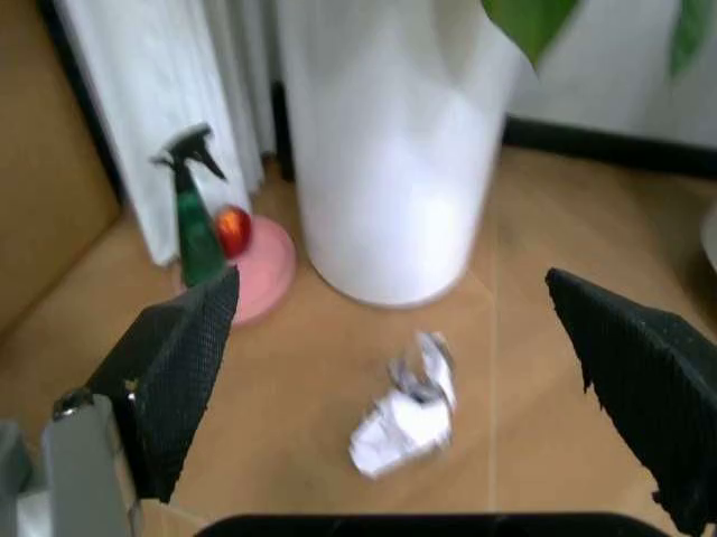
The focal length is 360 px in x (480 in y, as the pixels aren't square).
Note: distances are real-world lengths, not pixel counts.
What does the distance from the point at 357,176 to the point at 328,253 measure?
14.7 centimetres

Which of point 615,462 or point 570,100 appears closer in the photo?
point 615,462

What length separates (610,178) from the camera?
2.839ft

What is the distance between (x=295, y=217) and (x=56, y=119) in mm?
431

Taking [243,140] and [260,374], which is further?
[243,140]

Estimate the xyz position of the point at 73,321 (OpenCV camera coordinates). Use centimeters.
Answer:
(-49.1, 6.4, 62.1)

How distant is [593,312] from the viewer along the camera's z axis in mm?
99

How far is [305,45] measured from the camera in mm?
466

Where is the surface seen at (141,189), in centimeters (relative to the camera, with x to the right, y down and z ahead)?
(-36.6, -10.6, 61.4)

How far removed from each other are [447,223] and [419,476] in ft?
0.903

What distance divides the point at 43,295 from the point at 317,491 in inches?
22.33

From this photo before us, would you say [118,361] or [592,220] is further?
[592,220]

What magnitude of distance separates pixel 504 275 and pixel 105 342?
2.328 ft

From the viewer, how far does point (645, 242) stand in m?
0.740

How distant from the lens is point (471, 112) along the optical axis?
0.464 meters

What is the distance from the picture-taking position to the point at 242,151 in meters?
0.748

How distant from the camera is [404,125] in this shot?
457mm

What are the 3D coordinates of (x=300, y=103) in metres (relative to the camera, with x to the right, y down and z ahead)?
(-0.081, -0.185, 0.529)

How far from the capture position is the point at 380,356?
0.588m

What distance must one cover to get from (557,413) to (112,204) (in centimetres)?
86.6

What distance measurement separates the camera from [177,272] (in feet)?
2.261

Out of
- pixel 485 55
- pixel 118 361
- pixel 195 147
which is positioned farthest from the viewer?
pixel 195 147

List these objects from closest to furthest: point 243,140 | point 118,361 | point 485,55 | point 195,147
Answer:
1. point 118,361
2. point 485,55
3. point 195,147
4. point 243,140
